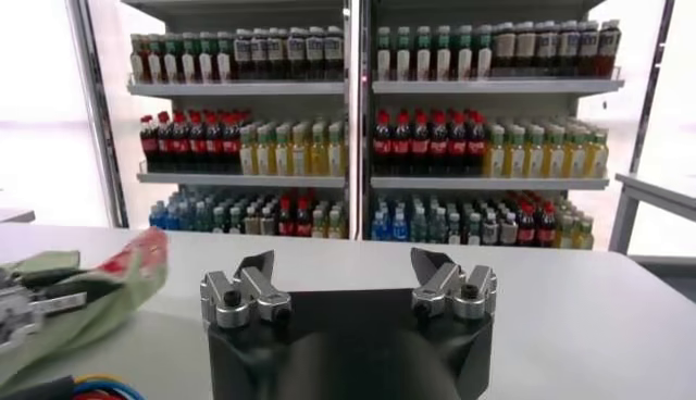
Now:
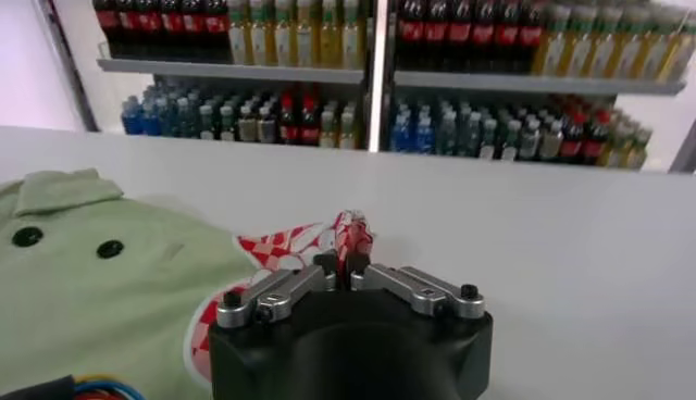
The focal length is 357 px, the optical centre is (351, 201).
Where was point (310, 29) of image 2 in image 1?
[303, 148]
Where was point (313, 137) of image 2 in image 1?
[306, 231]
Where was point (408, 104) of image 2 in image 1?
[387, 202]
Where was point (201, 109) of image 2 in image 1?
[215, 210]
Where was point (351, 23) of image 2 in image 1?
[335, 142]
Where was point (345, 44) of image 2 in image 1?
[330, 157]
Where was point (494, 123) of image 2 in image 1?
[457, 216]
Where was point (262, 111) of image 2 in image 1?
[264, 210]
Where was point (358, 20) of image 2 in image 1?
[340, 140]
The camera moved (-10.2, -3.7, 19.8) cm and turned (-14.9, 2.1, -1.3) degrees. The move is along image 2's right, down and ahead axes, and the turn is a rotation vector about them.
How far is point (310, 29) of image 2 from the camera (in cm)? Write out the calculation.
In image 1: (303, 148)
Lens distortion: small
Corrected for the turn = (303, 148) rotated by (14.9, -2.1, 1.3) degrees = (288, 45)
Shift in x = 288 − 310 = -22 px
Pixels from centre = 288 − 351 = -63 px
Depth = (focal length × move right − pixels from centre × move ahead) / shift = (357 × (-10.2) − (-63) × 19.8) / (-22) = (-3641.4 − (-1247.4)) / (-22) = -2394 / (-22) = 108.8 cm
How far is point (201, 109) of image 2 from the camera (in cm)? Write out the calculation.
In image 1: (215, 210)
Lens distortion: small
Corrected for the turn = (215, 210) rotated by (14.9, -2.1, 1.3) degrees = (196, 112)
Shift in x = 196 − 201 = -5 px, too small to triangulate
Depth by eye ≈ 121.1 cm
